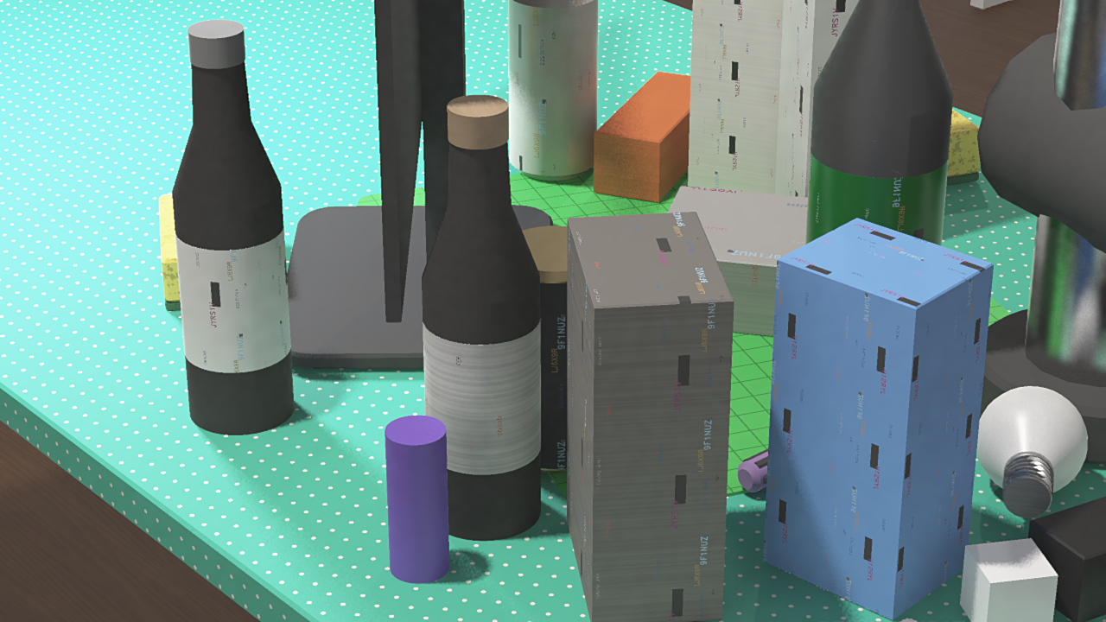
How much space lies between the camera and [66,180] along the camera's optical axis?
1.64 metres

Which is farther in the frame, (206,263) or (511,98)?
(511,98)

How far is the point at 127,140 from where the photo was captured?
5.596 feet

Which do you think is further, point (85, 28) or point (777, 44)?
point (85, 28)

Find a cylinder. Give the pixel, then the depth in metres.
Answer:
(417, 498), 1.154 metres

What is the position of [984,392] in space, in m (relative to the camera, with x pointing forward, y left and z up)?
(1.308, -0.243, -0.046)

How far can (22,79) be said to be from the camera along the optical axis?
5.963ft

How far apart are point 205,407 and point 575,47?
0.42 metres

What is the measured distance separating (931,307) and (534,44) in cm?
56.9

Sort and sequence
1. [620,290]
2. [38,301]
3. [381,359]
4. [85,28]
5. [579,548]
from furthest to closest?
[85,28] → [38,301] → [381,359] → [579,548] → [620,290]

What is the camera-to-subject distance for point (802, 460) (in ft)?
3.77

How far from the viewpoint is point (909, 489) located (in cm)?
111.7

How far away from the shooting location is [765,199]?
4.862 feet

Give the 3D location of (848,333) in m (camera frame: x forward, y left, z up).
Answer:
(1.102, -0.140, -0.010)

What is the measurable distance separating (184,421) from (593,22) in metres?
0.44

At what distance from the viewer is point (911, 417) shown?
1.10m

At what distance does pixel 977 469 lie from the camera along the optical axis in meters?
1.28

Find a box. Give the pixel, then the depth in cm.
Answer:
[647,416], 109.0 cm

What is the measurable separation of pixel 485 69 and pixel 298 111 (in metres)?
0.17
